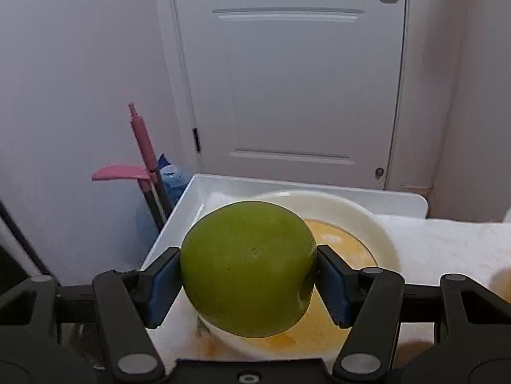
will need to grip the apple seen at <250, 256>, how wide is it
4.9 centimeters

Quick one: depth of the apple seen at <250, 256>?
12.5 centimeters

